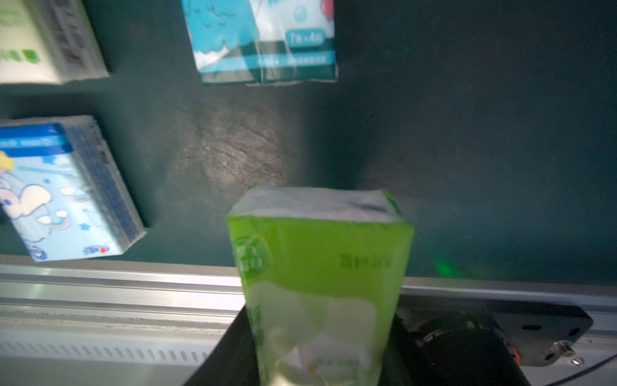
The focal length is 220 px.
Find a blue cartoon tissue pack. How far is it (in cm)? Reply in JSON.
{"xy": [67, 204], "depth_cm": 11.3}
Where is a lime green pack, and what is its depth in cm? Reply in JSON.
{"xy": [322, 244], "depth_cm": 5.5}
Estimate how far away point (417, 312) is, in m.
0.17
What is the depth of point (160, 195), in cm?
13.9
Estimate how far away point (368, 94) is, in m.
0.11
